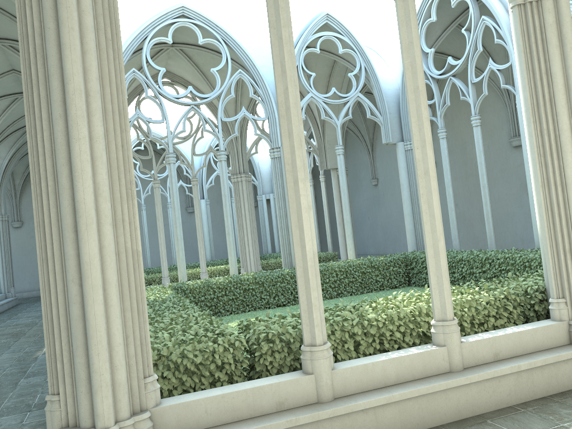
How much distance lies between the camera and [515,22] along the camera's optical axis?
5.12 metres

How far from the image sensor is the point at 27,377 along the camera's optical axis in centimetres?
758

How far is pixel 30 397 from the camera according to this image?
21.0ft

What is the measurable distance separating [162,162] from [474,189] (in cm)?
1812

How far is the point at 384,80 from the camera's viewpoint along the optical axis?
14760 millimetres

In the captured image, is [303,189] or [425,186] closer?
[303,189]

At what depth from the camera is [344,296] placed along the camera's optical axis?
12.3 m

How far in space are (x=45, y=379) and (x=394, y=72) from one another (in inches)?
487

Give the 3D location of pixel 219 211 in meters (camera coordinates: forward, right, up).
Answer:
(30.01, -4.01, 0.19)

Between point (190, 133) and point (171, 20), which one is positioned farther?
point (190, 133)

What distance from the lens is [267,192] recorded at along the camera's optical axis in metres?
26.8

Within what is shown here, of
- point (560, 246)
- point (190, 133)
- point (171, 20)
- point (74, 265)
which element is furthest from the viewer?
point (190, 133)

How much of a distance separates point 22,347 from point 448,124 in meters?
15.8

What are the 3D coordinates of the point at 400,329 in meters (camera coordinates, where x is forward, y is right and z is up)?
(4.74, 1.09, -1.10)

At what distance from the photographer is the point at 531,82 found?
5.04 meters

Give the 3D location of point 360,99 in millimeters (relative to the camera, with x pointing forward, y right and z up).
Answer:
(14005, 2092, 3261)

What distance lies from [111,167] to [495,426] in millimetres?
3628

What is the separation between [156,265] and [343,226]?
14102 mm

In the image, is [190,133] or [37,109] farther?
[190,133]

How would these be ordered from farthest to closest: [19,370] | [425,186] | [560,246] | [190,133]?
[190,133] → [19,370] → [560,246] → [425,186]

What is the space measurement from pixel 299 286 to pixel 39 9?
2.82 m

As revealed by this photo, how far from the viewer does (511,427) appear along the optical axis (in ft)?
13.0

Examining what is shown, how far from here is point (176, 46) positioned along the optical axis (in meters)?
14.7
